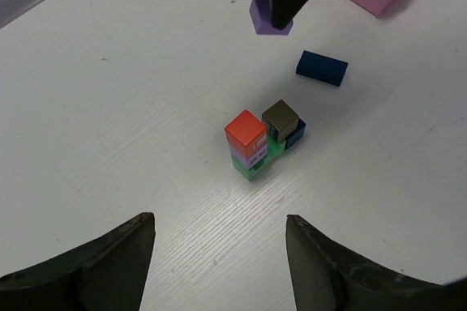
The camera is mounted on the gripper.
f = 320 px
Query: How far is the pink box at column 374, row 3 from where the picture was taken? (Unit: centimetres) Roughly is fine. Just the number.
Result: 42
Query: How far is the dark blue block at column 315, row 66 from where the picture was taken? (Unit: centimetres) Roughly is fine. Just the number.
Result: 41
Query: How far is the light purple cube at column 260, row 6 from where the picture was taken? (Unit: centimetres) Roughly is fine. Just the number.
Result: 27
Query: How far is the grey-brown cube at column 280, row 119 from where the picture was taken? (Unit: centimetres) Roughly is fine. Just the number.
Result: 34
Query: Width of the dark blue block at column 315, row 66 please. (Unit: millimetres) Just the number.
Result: 30
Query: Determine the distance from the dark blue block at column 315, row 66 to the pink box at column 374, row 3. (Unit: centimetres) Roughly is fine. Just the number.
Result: 13
